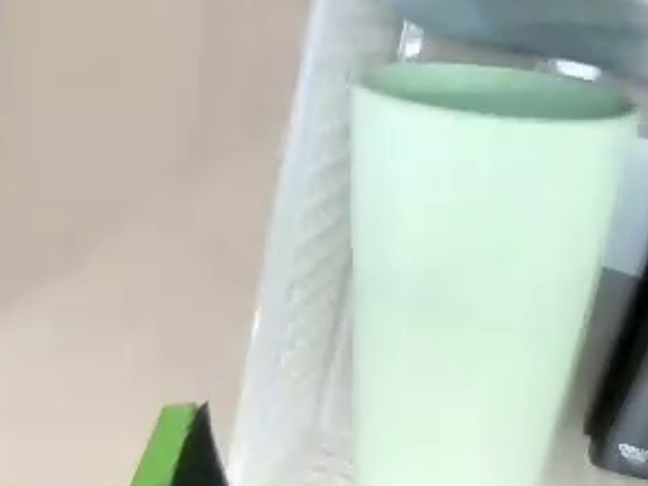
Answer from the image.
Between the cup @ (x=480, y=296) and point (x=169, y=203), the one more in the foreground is the cup @ (x=480, y=296).
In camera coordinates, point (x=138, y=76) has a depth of 32.4 centimeters.
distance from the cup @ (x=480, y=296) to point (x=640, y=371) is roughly 9.0 centimeters
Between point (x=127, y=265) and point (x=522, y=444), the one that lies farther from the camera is point (x=127, y=265).
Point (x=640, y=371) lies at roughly 24.8 centimeters from the camera.
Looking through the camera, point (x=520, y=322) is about 19.8 centimeters away.
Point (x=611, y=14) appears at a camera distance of 18.8 centimeters.
